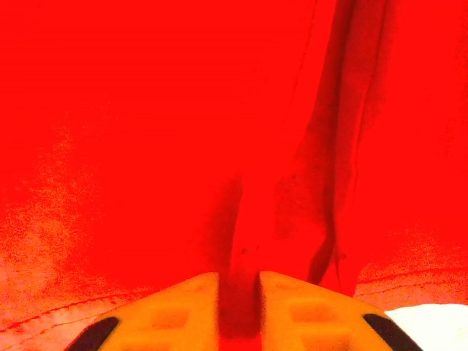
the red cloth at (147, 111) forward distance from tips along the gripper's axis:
2.3 cm
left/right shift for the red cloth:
left: 3.0 cm
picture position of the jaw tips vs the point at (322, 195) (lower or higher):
lower
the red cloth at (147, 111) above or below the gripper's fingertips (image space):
above
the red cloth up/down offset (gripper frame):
up: 5.1 cm
